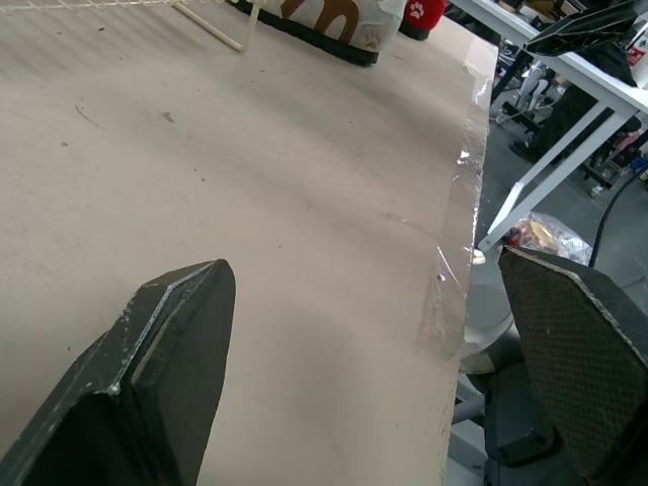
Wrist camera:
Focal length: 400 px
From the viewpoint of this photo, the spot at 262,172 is 20.2 centimetres away.
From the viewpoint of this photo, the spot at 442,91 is 41.0 centimetres away.
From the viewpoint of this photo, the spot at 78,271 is 12.6 centimetres away.
